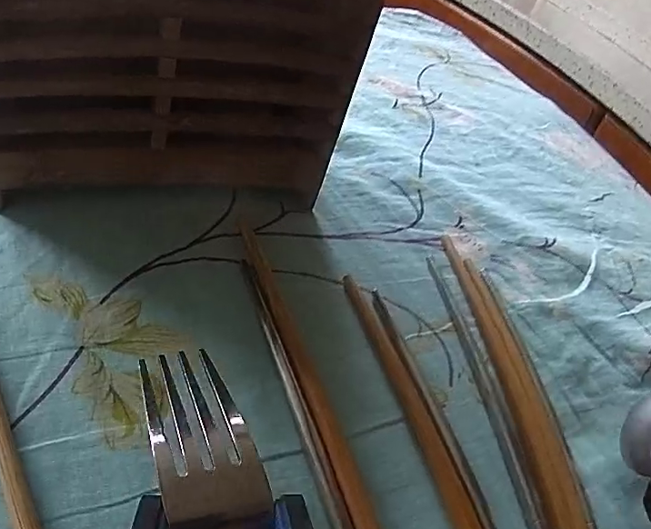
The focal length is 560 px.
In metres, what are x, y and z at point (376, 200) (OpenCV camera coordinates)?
(0.026, -0.032, 0.278)

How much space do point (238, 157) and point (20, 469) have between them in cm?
14.6

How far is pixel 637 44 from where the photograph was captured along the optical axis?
809 mm

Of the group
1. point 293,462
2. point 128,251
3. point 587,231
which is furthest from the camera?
point 587,231

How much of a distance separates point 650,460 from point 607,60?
612 millimetres

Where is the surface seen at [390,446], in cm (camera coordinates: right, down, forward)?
(2.2, 5.7, 17.5)

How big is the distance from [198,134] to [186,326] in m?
0.08

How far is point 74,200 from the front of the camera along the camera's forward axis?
218mm

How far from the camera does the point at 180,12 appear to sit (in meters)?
0.17

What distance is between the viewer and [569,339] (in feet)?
0.78

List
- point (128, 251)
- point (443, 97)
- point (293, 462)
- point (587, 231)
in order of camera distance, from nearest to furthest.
point (293, 462) → point (128, 251) → point (587, 231) → point (443, 97)

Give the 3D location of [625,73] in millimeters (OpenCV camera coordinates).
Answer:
(379, -251, 611)

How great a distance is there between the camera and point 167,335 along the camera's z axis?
0.18 meters

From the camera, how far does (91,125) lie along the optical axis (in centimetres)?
19.4

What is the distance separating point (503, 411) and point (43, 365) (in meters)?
0.16

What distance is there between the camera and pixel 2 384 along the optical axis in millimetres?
148

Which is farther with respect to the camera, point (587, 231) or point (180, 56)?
point (587, 231)

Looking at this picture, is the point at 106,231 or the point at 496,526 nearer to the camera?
the point at 496,526

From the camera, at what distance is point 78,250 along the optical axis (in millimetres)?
198

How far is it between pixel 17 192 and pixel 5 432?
0.378 feet

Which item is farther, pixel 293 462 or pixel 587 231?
pixel 587 231

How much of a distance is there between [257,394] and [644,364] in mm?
184

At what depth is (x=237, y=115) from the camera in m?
0.21
